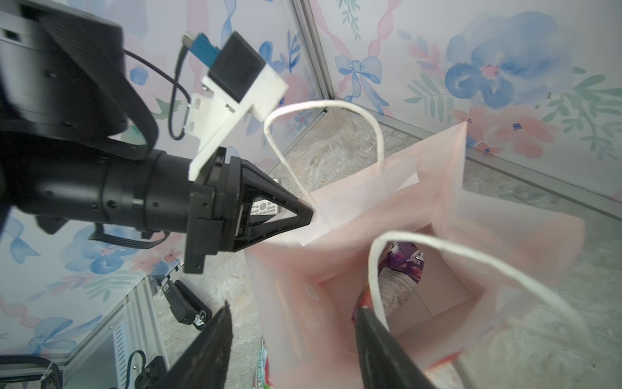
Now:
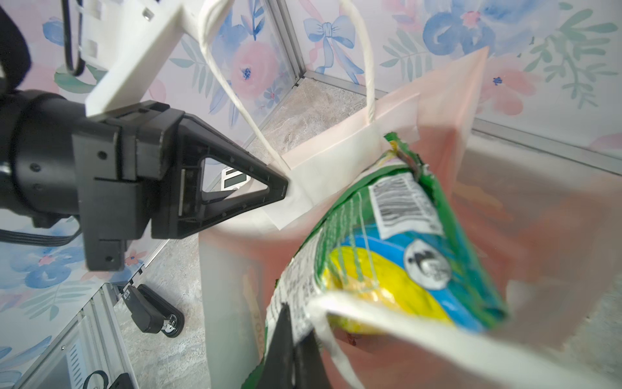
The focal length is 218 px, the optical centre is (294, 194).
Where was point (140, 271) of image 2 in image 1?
[176, 268]
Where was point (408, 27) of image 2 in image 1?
[431, 72]
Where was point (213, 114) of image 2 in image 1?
[248, 136]
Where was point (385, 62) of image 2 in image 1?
[409, 98]
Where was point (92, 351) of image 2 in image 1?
[133, 333]
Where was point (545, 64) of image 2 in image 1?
[563, 116]
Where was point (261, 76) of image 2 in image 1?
[294, 103]
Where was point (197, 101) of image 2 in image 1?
[237, 124]
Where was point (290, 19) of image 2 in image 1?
[323, 55]
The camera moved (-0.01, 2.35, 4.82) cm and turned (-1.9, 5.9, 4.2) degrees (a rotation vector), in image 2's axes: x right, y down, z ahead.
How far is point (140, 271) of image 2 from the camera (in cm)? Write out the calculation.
Match in image 1: (176, 268)
Lens distortion: small
Corrected for the turn = (176, 268) rotated by (1.9, -5.9, -4.2) degrees = (153, 274)
Disparity in x = 153 - 140 = 13 px
Pixels from centre = 153 - 294 = -141 px
Depth = (focal length * move right - pixels from centre * move ahead) / disparity = (218 * (-0.01) - (-141) * 4.82) / 13 = (-2.18 - (-679.62)) / 13 = 677.44 / 13 = 52.1 cm
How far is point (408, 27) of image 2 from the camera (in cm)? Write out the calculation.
Match in image 1: (431, 72)
Lens distortion: small, but non-square pixels can throw off triangulation
Depth ~ 36.6 cm
